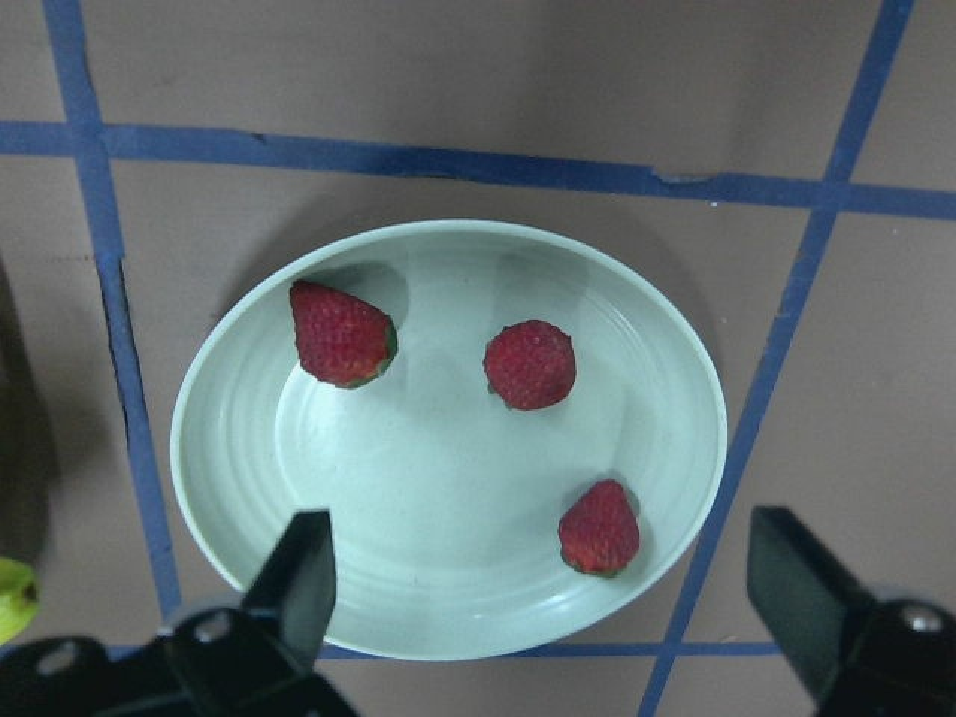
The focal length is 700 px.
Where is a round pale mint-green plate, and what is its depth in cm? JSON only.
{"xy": [445, 486], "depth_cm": 27.7}
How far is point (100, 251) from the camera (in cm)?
22.5
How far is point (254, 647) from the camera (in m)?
0.10
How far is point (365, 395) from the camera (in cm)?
25.2
